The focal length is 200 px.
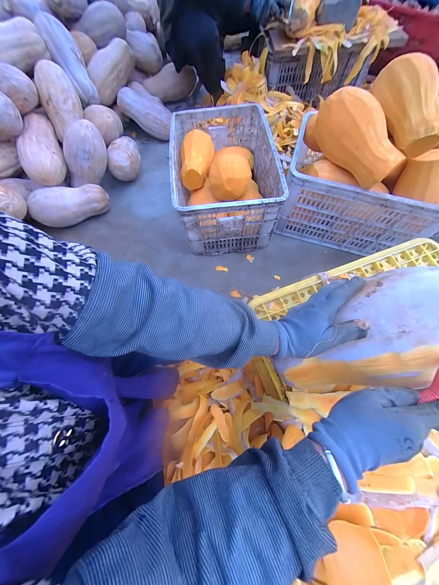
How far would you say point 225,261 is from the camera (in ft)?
2.637

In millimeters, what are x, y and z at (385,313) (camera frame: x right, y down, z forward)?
(210, 26, 251)

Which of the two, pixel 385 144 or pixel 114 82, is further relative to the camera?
pixel 114 82

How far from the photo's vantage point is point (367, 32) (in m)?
0.930

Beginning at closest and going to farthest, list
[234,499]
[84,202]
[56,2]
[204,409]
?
[234,499]
[204,409]
[84,202]
[56,2]

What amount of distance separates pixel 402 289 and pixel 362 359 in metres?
0.103

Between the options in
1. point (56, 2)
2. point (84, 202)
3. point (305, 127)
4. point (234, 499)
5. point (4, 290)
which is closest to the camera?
point (4, 290)

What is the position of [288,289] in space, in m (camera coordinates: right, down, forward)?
(0.160, -0.007, 0.457)

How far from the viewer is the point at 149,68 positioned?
1103 mm

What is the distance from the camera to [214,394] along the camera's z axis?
51.3 cm

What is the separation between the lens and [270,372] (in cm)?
40.3

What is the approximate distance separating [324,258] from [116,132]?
3.613ft

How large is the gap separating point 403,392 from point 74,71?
1.585 meters

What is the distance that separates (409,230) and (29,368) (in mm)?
974

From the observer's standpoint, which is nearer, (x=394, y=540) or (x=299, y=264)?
(x=394, y=540)

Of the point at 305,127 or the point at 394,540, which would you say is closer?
the point at 394,540

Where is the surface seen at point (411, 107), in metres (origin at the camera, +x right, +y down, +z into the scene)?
(0.501, -0.483, 0.519)

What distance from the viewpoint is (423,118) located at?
0.496 metres

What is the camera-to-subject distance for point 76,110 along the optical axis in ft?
2.633

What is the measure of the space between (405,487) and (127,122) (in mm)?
1667

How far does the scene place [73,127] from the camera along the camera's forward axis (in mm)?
775

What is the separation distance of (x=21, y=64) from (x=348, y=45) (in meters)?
1.389

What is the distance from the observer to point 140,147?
1.074 m
